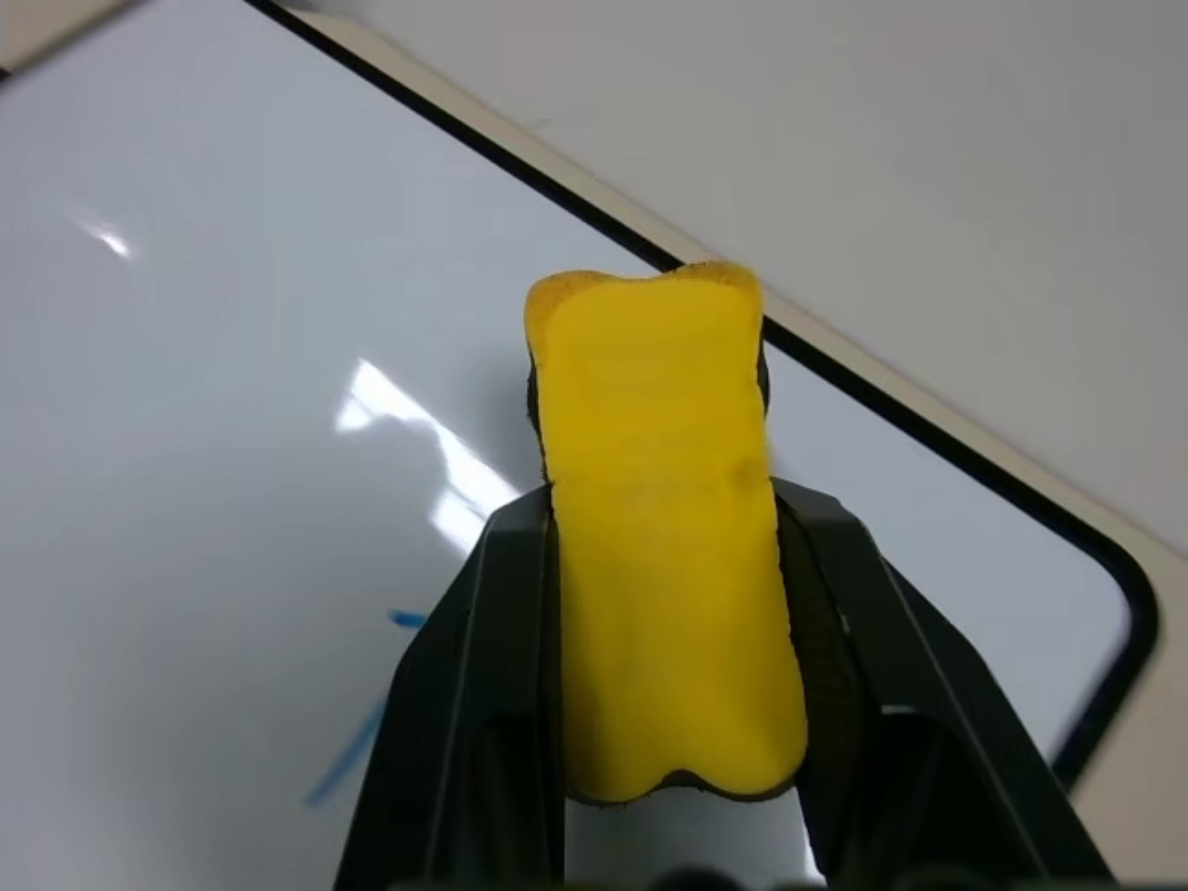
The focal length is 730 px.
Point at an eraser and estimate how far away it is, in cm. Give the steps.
Pixel: (665, 559)
Endpoints: (644, 280), (690, 775)
Size in pixels = √((690 - 644)² + (775 - 280)²) = 497 px
True size ≈ 6.1 cm
Depth = focal length × true size / size in pixels = 730 × 6.1 / 497 = 9.0 cm
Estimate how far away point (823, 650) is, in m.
0.07
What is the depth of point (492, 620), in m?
0.07
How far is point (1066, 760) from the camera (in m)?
0.11
